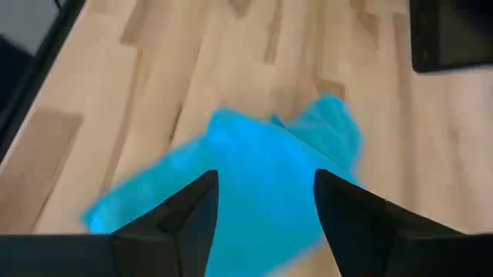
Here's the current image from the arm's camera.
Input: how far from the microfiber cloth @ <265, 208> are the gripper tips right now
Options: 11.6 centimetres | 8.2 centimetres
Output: 11.6 centimetres
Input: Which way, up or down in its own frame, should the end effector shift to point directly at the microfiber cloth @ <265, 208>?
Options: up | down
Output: down
